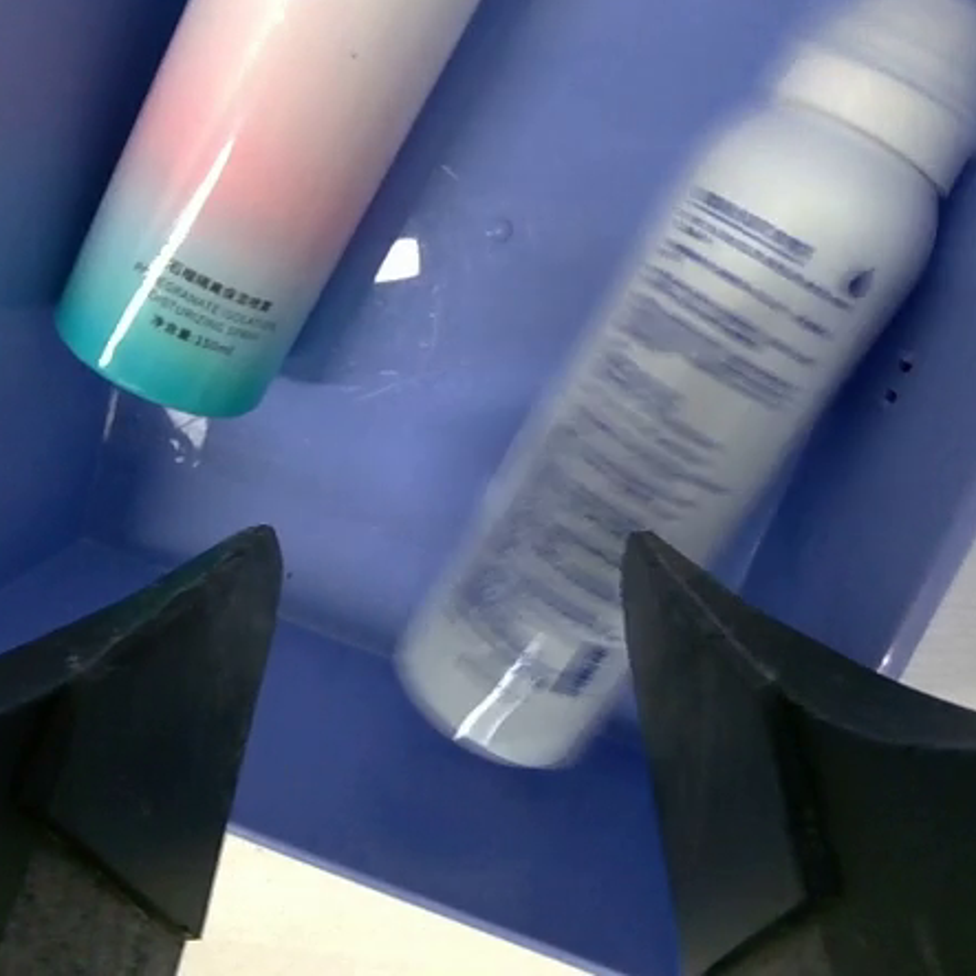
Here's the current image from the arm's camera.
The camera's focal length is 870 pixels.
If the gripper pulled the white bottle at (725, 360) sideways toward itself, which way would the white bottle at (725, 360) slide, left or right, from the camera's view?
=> Left.
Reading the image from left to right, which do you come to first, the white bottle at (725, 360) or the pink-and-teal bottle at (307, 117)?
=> The pink-and-teal bottle.
